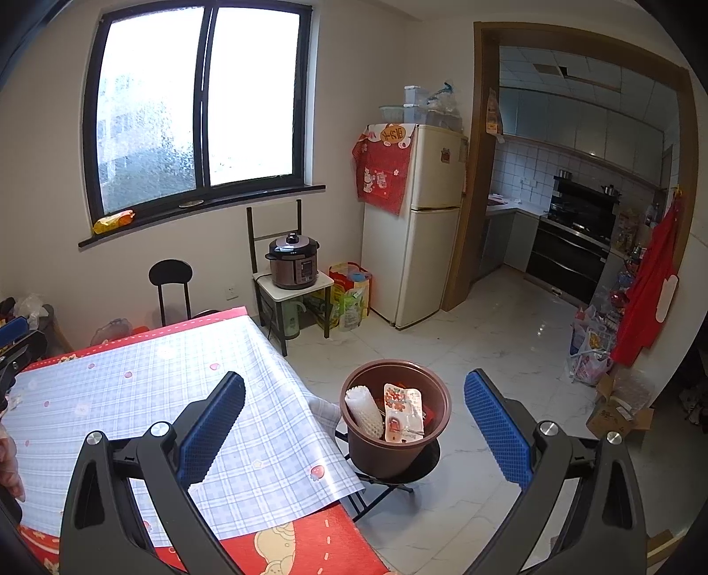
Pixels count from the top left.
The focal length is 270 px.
**Need the farther of the white snack wrapper seen at (404, 412) and the black chair seen at (170, 272) from the camera.
(A) the white snack wrapper
(B) the black chair**
(B)

**Give me the range from the camera to the plaid cover seen at (177, 398).
(A) 1.36 m
(B) 0.82 m
(C) 0.50 m**
(C)

**Which has the lower depth value, the spot at pixel (195, 327) or the fridge seen at (421, 221)?
(A) the fridge seen at (421, 221)
(B) the spot at pixel (195, 327)**
(B)

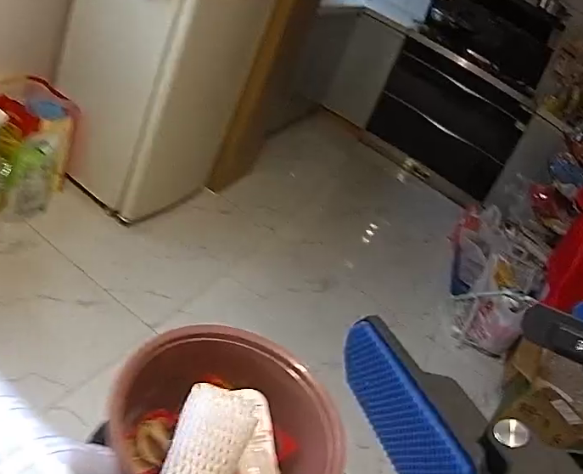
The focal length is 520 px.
**Need the farther of the spot at pixel (452, 189) and the spot at pixel (87, 171) from the camera.
(A) the spot at pixel (452, 189)
(B) the spot at pixel (87, 171)**
(A)

**Give me the range from the camera to the spot at pixel (502, 277).
(A) 2.13 m
(B) 4.51 m**
(A)

**Which has the lower depth value, the flat printed food packet seen at (260, 464) or the spot at pixel (185, 196)?
(A) the flat printed food packet seen at (260, 464)
(B) the spot at pixel (185, 196)**
(A)

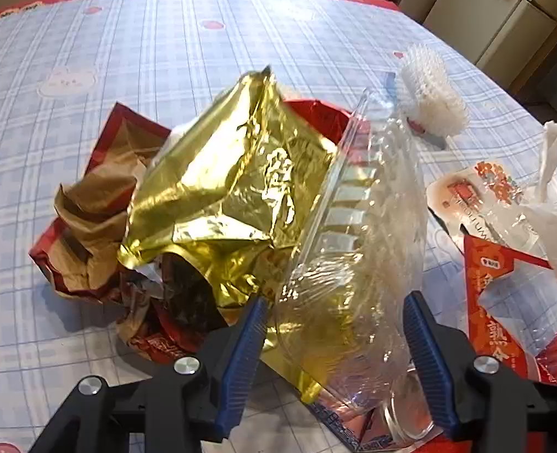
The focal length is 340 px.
**Need the farther of the printed plastic packet seen at (490, 201) and the gold foil bag seen at (226, 190) from the camera.
(A) the printed plastic packet
(B) the gold foil bag**
(A)

**Give me the range from the camera to the spot at pixel (372, 66).
(A) 0.39 m
(B) 0.68 m**
(A)

**Which has the lower depth value, the white bristly brush seen at (432, 99) or the spot at pixel (210, 202)?
(A) the spot at pixel (210, 202)
(B) the white bristly brush seen at (432, 99)**
(A)

